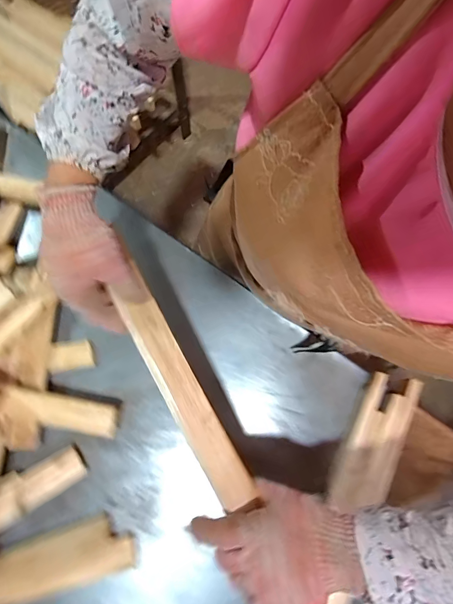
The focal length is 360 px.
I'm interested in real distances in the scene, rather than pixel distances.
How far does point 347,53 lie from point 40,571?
0.637 metres

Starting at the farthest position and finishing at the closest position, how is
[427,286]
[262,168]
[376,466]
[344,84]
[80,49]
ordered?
1. [376,466]
2. [80,49]
3. [262,168]
4. [427,286]
5. [344,84]

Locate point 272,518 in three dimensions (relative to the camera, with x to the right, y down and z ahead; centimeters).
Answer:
(4.1, 20.4, 36.3)

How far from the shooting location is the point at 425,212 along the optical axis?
7.35 inches

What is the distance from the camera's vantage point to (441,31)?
0.139 metres

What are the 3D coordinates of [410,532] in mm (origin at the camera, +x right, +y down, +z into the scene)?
(156, 197, 340)

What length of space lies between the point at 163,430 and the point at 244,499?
0.711 ft

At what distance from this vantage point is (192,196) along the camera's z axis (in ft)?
4.722

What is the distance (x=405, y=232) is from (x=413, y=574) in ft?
0.965

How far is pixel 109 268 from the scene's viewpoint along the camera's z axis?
35.1 centimetres

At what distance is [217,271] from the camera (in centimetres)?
62.8

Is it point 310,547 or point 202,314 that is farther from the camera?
point 202,314

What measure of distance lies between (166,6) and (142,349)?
0.979ft

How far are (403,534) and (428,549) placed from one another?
0.019 metres

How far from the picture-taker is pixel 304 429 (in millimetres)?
579

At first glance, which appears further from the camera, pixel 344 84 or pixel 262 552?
pixel 262 552

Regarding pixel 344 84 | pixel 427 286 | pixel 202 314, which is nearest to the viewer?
pixel 344 84

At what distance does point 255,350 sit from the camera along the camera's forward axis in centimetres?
60.5

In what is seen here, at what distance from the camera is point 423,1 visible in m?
0.136

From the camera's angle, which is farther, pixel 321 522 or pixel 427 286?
pixel 321 522

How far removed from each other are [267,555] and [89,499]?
12.28 inches

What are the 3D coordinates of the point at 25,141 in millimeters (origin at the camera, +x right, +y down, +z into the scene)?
(-401, -321, 664)

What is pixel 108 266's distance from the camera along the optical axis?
350 mm
